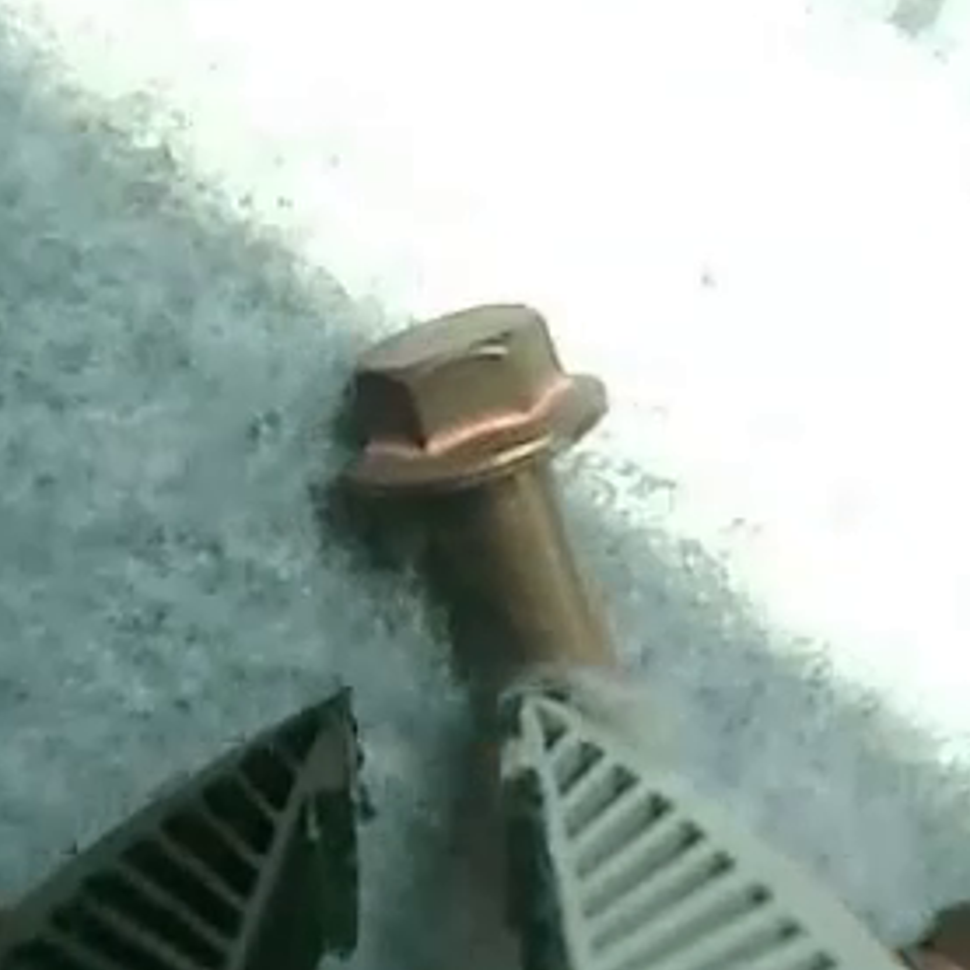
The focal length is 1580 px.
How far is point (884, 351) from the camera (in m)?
0.141
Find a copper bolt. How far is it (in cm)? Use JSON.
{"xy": [463, 404], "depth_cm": 12.0}
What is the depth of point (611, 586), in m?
0.136
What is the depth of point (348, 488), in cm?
12.8
